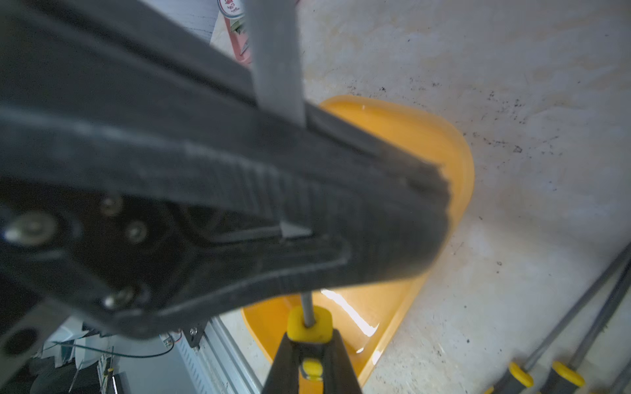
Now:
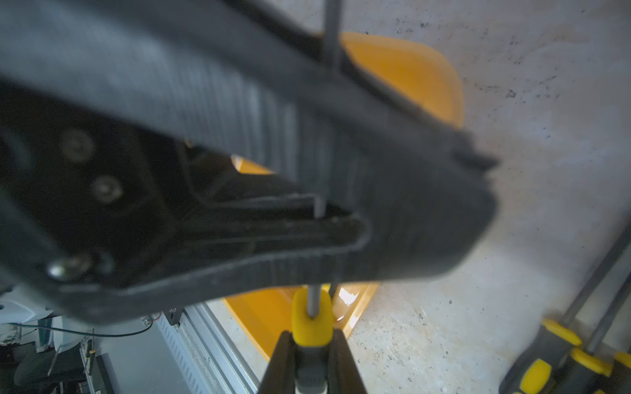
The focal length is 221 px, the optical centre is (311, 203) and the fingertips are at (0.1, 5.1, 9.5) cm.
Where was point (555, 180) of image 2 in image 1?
[563, 230]
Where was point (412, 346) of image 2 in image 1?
[432, 383]
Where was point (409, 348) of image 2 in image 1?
[428, 385]
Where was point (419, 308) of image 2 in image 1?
[437, 345]
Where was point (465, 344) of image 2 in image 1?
[484, 384]
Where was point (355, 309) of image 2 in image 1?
[378, 345]
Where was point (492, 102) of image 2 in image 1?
[500, 156]
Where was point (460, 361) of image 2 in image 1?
out of view
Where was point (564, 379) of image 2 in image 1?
out of view
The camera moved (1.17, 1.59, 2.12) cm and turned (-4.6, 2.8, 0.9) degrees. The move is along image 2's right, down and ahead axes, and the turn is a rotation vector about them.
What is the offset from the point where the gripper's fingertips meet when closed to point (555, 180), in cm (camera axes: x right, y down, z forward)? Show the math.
Same point in image 1: (563, 230)
Lens distortion: small, but non-square pixels can throw off triangulation
Depth by eye ≈ 13.9 cm
Right of the camera = (x − centre x) × depth ÷ focal length = (555 − 311) × 13.9 ÷ 221 = 15.3 cm
Down from the camera = (y − centre y) × depth ÷ focal length = (180 − 203) × 13.9 ÷ 221 = -1.4 cm
Offset = (right, down, depth) − fingertips = (15.3, -1.4, 13.9) − (0.1, 5.1, 9.5) = (15.2, -6.5, 4.4) cm
Would closing now pinch that exact spot? no
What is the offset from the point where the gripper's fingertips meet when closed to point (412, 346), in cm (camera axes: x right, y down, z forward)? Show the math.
Same point in image 1: (432, 383)
Lens distortion: small
Without the rotation = (432, 383) rotated by (4.6, -2.8, -0.9) degrees = (414, 350)
Shift in y = 350 − 346 = 4 px, too small to triangulate
Depth by eye ≈ 18.4 cm
Right of the camera ≈ 8.5 cm
Down from the camera ≈ 11.1 cm
Offset = (right, down, depth) − fingertips = (8.5, 11.1, 18.4) − (0.1, 5.1, 9.5) = (8.4, 6.0, 8.9) cm
Would closing now pinch that exact spot? no
